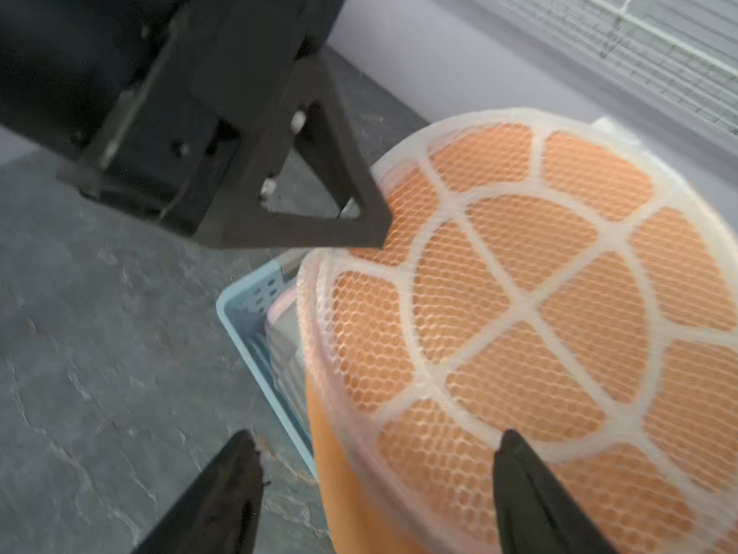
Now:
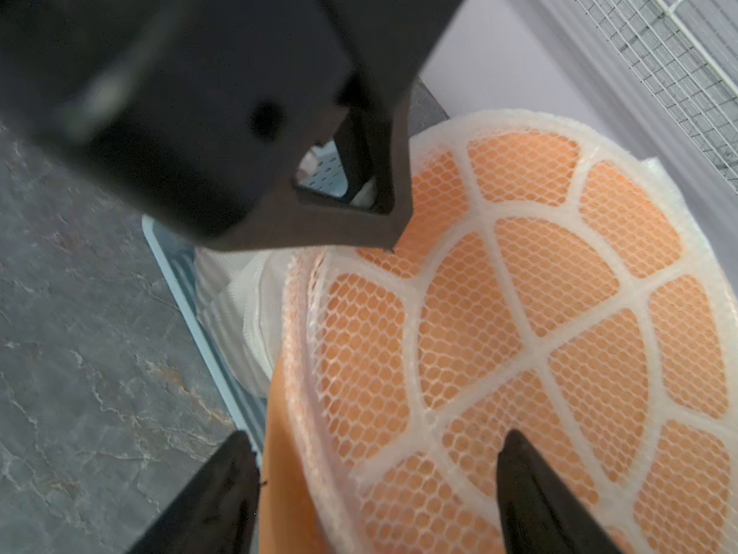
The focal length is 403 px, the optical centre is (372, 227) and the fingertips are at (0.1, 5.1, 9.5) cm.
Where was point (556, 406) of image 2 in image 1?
[552, 346]
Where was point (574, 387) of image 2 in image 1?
[568, 328]
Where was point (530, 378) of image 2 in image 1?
[524, 326]
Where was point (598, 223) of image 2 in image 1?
[566, 185]
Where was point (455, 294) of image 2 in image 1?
[438, 270]
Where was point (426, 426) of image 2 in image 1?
[428, 373]
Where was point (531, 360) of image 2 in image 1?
[522, 312]
